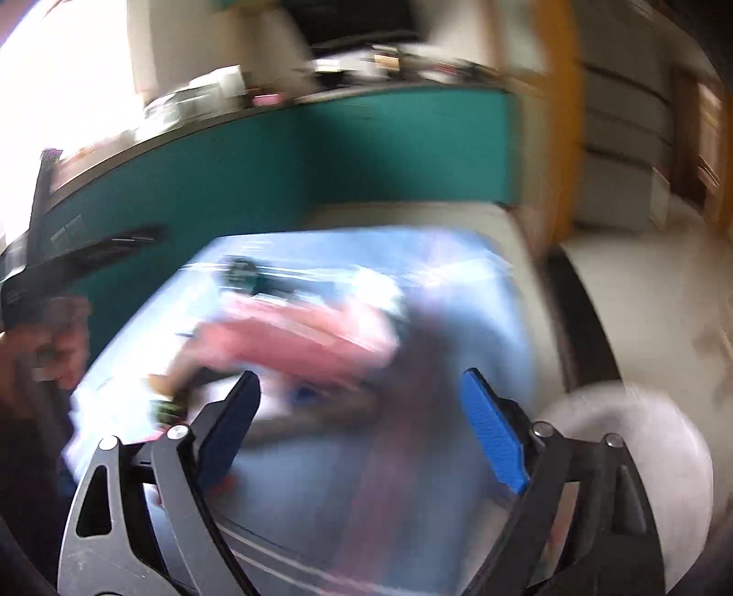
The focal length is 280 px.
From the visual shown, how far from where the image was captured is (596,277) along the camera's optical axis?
97.0 centimetres

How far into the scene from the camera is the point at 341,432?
0.624 ft

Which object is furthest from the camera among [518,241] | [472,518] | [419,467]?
[518,241]

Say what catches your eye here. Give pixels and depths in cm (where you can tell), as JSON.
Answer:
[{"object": "dark wrapper", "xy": [245, 278], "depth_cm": 31.5}, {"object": "white trash sack", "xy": [642, 440]}]

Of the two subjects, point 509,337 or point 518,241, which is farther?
point 518,241

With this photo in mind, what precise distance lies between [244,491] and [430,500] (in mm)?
129

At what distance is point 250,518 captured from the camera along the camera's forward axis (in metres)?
0.14

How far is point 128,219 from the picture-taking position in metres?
0.63

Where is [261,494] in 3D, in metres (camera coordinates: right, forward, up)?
(-0.071, 0.153, -0.138)

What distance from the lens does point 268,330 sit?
175 millimetres

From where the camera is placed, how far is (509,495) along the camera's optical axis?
0.13m

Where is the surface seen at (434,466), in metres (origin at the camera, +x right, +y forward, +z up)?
(0.047, 0.158, -0.112)

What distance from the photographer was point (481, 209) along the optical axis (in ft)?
5.24

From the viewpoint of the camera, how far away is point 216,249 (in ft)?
1.60

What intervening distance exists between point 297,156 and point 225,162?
66.4cm

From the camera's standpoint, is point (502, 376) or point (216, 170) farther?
point (216, 170)

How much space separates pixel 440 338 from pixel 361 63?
2130 mm

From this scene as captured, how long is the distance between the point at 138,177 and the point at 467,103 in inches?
62.47
